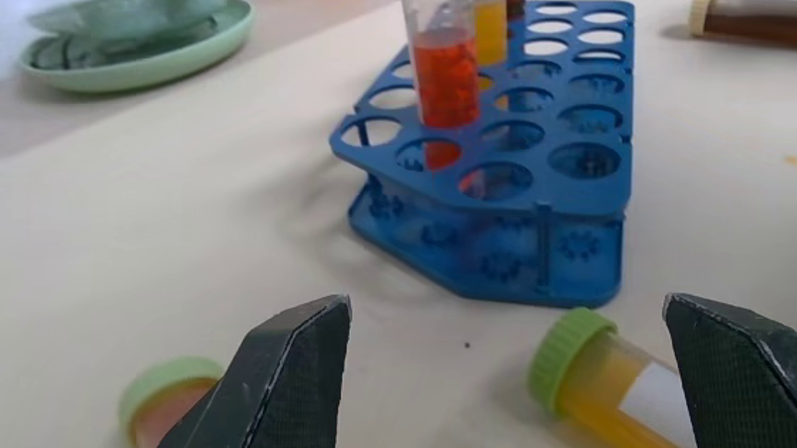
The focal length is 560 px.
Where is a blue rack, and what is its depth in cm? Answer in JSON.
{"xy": [544, 235], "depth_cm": 19.5}
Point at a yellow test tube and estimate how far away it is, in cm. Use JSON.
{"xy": [594, 380], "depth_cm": 16.1}
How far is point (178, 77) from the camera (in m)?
0.46
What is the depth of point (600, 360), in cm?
16.4
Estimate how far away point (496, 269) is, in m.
0.22
